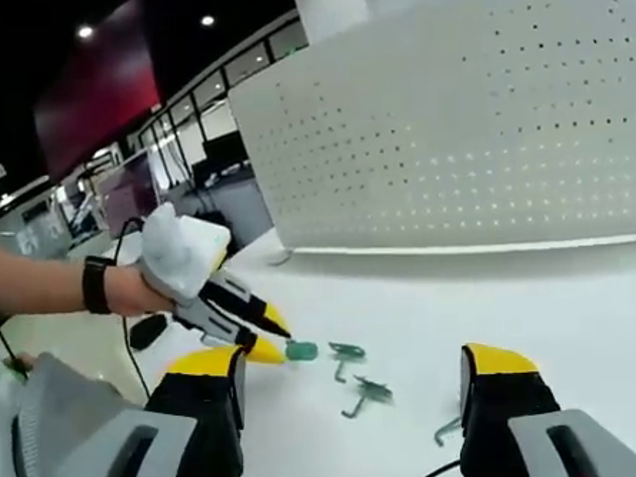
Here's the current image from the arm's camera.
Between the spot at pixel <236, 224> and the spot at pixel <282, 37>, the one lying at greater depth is the spot at pixel <282, 37>.
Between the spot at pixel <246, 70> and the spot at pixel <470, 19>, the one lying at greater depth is the spot at pixel <246, 70>.
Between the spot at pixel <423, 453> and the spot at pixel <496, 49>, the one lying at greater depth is the spot at pixel <496, 49>.
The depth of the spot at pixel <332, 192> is 52.6 centimetres.
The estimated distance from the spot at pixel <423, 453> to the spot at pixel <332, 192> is 42.9 centimetres.
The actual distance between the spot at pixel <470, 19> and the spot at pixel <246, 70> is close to 453.7 centimetres.
